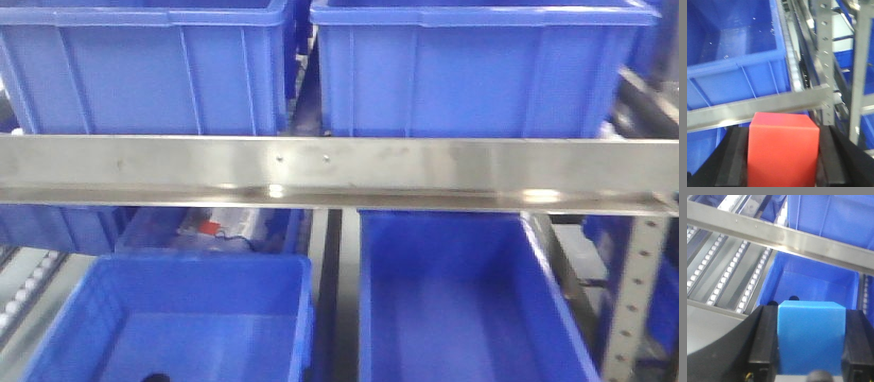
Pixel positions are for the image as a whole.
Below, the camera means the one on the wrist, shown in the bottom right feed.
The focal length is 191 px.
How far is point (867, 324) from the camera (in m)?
0.100
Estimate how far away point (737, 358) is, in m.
0.068
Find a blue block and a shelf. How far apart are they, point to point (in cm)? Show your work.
Blue block: at (811, 343), depth: about 9.8 cm
Shelf: at (815, 245), depth: about 53.7 cm
Offset across the image: about 13.0 cm
Depth offset = 53.7 - 9.8 = 43.9 cm
Straight-line distance = sqrt(offset across the image^2 + depth offset^2) = sqrt(13.0^2 + 43.9^2) = 45.8 cm
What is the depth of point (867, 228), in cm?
48.6
